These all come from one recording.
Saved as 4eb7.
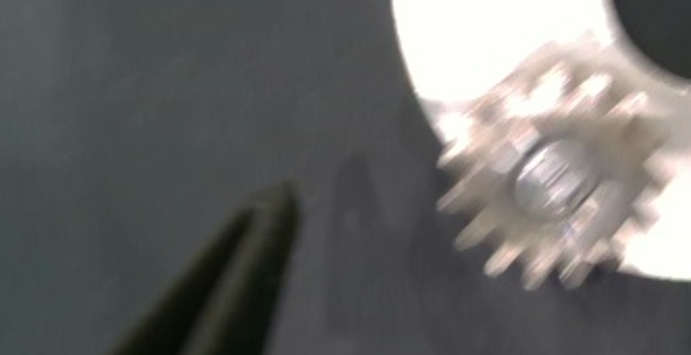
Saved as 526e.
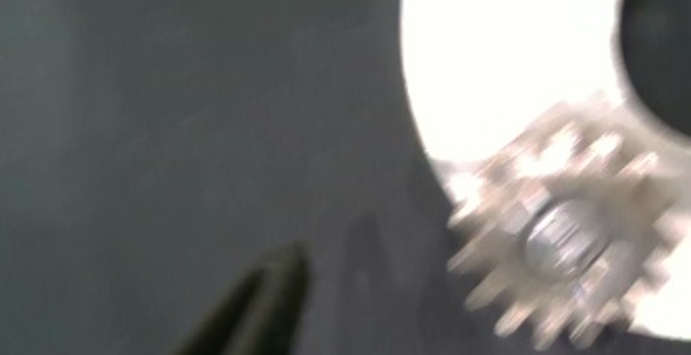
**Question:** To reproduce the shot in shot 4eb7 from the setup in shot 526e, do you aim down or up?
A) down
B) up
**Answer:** A

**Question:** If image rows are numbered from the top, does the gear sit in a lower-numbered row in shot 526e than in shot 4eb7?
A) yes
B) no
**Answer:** B

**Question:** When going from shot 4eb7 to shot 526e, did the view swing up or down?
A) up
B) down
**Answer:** A

